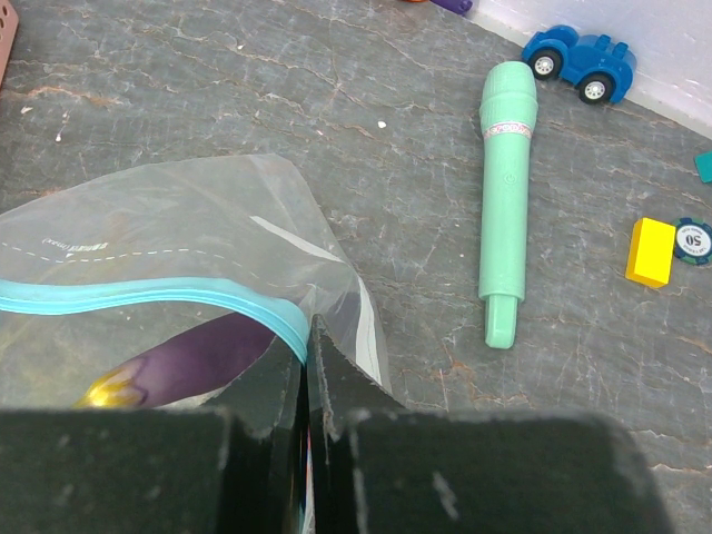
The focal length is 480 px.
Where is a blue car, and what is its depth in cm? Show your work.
Location: (592, 61)
Edge pixels: (531, 40), (630, 84)
Span in pixels = sqrt((630 - 531)^2 + (84 - 40)^2) = 108 px
Real span ≈ 9.2 cm
Depth = focal length * real span / span in pixels = 480 * 9.2 / 108 = 40.9 cm
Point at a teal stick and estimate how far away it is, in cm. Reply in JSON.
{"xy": [511, 106], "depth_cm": 37.9}
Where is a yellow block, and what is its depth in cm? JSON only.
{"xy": [654, 234], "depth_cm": 37.1}
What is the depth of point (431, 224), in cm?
39.1
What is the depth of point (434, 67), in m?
0.443
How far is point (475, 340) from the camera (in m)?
0.359
